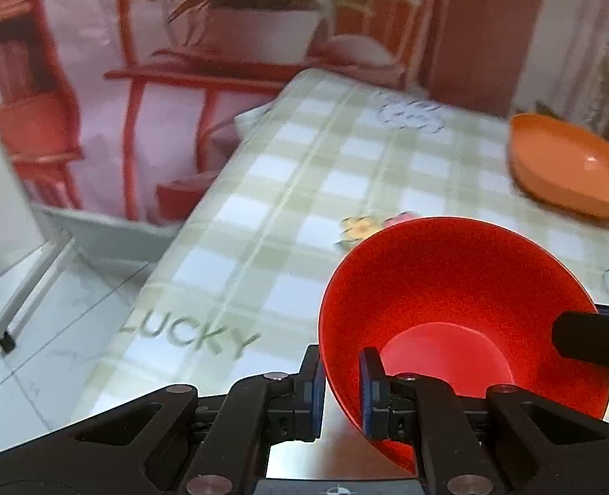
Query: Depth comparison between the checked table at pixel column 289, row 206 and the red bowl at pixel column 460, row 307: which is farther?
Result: the checked table
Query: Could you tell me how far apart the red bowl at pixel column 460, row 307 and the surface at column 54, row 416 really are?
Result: roughly 84.8 centimetres
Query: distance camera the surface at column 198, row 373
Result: roughly 25.3 centimetres
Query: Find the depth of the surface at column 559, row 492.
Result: roughly 5.1 centimetres
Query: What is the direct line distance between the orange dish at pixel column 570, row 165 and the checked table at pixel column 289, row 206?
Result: roughly 31.6 centimetres
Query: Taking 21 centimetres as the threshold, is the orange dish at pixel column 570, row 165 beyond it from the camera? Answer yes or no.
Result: yes
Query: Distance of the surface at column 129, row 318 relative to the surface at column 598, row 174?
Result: roughly 48.0 centimetres
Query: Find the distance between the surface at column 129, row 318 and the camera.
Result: roughly 28.6 centimetres
